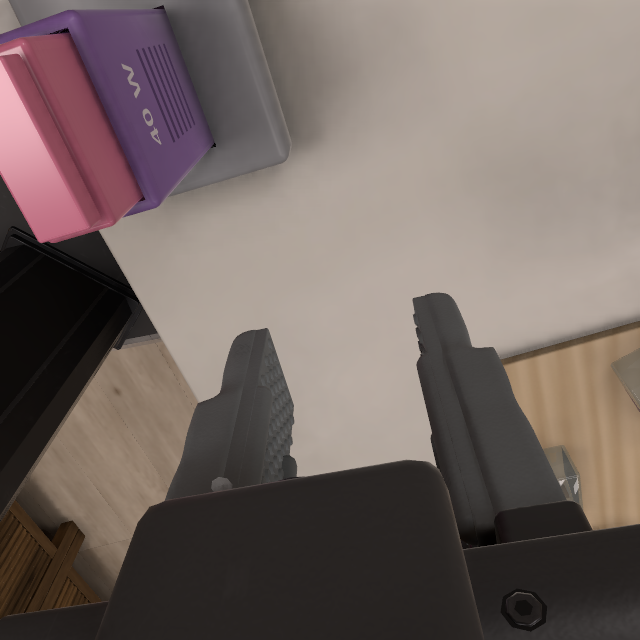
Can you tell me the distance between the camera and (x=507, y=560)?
0.067m

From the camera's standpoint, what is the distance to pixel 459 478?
0.093m

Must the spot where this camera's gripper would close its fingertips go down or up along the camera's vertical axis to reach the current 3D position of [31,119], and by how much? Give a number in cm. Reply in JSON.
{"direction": "up", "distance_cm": 5.8}

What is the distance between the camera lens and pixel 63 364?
783 mm

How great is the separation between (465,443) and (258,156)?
0.201m

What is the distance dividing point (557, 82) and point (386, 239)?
0.375ft

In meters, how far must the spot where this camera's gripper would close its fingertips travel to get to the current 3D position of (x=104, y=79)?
0.107

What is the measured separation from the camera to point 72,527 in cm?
163.3

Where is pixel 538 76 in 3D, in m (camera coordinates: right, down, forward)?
(0.107, -0.119, 0.276)

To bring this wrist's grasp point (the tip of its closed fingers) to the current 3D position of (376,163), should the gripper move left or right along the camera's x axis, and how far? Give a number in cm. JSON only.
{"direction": "right", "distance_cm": 2.2}

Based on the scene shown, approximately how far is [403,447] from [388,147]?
0.205m

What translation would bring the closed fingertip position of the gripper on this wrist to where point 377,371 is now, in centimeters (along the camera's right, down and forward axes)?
(2.9, 2.4, 20.4)

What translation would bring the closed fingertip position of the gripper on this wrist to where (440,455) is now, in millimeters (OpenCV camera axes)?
(13, 14, -58)

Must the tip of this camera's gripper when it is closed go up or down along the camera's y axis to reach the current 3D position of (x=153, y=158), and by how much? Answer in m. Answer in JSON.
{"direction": "up", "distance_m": 0.062}

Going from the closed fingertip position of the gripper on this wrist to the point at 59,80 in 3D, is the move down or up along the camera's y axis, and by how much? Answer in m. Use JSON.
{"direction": "up", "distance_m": 0.072}

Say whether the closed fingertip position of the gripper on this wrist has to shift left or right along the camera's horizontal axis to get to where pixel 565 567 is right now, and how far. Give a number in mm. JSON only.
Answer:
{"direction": "right", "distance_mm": 20}

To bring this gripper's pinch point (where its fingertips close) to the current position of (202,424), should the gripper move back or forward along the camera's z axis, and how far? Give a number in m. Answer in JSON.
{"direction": "back", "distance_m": 0.037}

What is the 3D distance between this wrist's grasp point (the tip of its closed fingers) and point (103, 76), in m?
0.108

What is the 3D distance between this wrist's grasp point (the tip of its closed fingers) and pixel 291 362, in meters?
0.205

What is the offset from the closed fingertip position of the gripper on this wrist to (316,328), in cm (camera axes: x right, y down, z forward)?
(-1.0, -0.4, 19.0)
